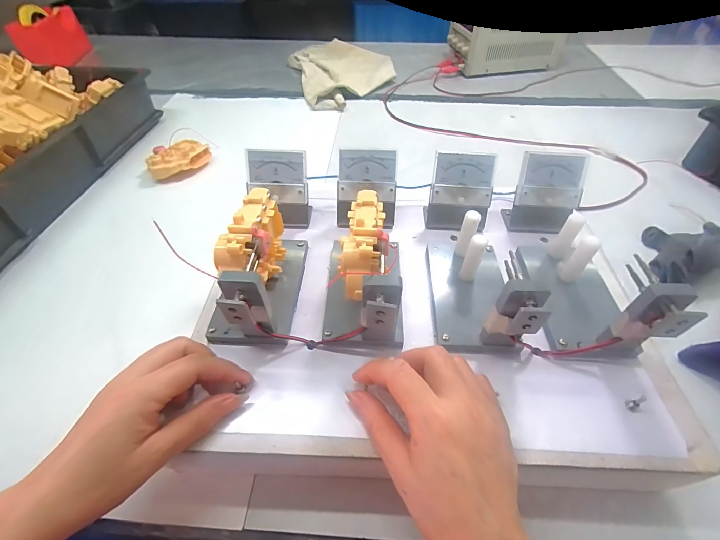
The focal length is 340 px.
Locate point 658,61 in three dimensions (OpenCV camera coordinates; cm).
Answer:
(74.6, -52.0, 84.9)

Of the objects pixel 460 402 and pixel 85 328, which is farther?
pixel 85 328

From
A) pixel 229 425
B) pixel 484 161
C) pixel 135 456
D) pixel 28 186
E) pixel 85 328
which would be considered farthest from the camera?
pixel 85 328

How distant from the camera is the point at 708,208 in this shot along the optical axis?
1.699 feet

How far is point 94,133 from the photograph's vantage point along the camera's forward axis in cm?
53.3

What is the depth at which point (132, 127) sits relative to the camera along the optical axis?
1.992ft

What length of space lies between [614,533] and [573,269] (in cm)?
21.0

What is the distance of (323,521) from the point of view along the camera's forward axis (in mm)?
271

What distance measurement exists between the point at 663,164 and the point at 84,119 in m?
0.95

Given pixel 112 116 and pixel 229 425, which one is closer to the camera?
pixel 229 425

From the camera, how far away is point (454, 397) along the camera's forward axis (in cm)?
21.6

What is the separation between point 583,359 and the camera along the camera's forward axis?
0.28 metres

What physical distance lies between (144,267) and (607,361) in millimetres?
630

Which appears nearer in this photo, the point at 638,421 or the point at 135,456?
the point at 135,456

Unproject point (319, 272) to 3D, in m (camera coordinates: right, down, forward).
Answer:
(-0.042, 0.003, 0.351)

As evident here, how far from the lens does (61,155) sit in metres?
0.48

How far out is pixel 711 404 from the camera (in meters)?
0.33

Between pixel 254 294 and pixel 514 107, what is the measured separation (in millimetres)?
767

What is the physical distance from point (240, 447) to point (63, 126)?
53.6 centimetres

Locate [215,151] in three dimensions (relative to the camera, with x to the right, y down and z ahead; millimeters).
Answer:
(-252, -206, 592)

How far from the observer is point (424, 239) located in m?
0.38

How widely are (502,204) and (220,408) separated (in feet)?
1.22

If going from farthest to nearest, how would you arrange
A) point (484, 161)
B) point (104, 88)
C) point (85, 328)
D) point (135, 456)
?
point (104, 88)
point (85, 328)
point (484, 161)
point (135, 456)
